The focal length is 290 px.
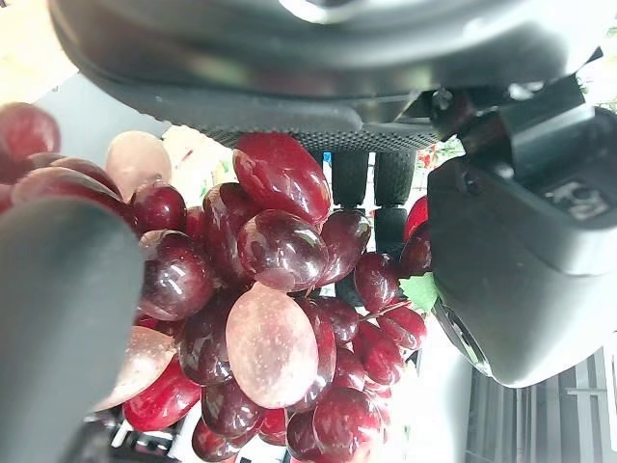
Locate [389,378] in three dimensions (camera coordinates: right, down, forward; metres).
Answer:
(0.024, 0.049, 0.104)

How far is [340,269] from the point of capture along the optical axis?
11.1 cm

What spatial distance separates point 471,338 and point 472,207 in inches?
1.61

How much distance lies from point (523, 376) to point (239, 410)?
7.5cm

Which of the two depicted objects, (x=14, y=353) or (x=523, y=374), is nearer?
(x=14, y=353)

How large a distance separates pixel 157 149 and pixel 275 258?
0.090 m

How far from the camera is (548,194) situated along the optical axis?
0.055 metres

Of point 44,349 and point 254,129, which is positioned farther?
point 254,129

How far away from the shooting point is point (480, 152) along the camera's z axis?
6.3 centimetres

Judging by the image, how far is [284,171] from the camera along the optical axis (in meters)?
0.081

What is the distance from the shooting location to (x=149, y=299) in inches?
2.75

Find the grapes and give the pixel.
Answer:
(279, 318)

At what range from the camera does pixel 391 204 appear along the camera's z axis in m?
0.133

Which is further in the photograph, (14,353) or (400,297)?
(400,297)

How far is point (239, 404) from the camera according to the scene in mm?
81

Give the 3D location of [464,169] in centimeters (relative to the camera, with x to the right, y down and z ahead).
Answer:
(3.2, -1.6, 6.5)

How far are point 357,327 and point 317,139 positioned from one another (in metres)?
0.067

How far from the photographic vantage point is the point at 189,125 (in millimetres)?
60
